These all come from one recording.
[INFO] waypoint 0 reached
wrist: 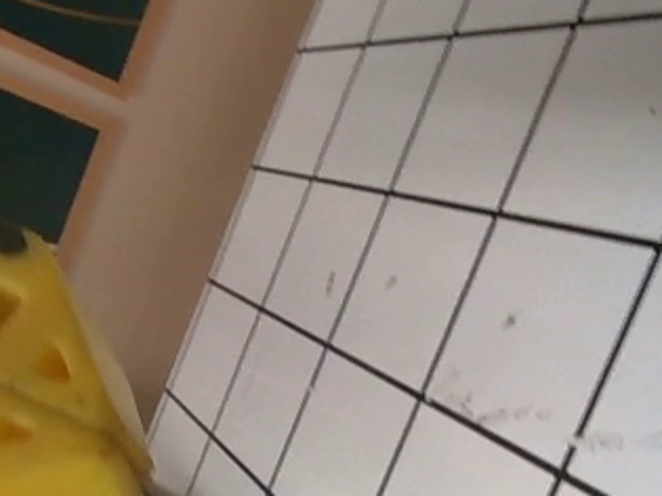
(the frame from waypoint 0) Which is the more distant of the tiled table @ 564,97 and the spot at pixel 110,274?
spot at pixel 110,274

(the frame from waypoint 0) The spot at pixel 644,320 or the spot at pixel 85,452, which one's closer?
spot at pixel 85,452

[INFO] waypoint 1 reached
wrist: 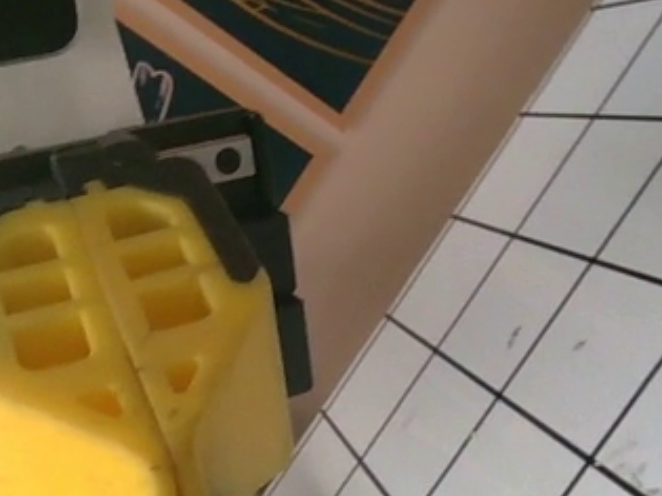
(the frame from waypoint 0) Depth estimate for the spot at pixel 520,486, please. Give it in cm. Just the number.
35.7

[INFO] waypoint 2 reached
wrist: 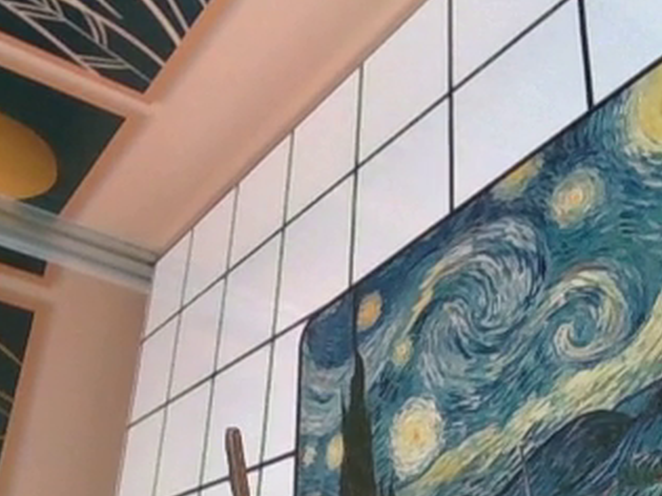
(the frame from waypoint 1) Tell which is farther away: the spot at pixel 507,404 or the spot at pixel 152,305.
spot at pixel 507,404

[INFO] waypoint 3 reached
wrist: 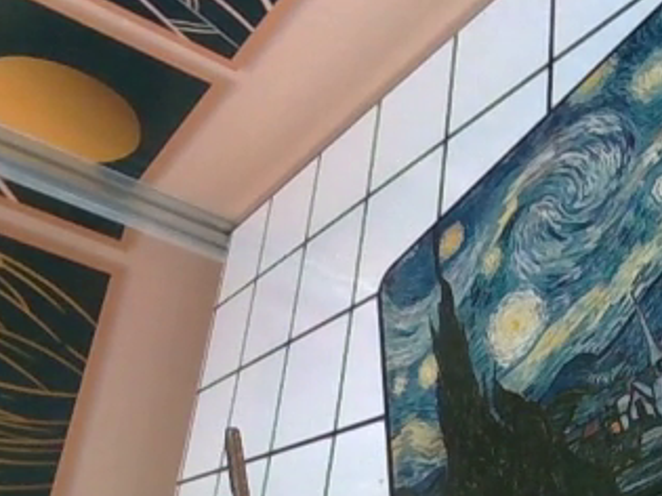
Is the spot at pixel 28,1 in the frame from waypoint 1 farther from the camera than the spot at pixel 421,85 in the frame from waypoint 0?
no

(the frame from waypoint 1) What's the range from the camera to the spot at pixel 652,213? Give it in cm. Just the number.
50.6

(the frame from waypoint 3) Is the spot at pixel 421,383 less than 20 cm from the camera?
no

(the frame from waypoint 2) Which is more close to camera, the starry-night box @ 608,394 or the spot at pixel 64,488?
starry-night box @ 608,394

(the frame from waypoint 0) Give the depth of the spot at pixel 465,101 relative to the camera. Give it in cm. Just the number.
48.7

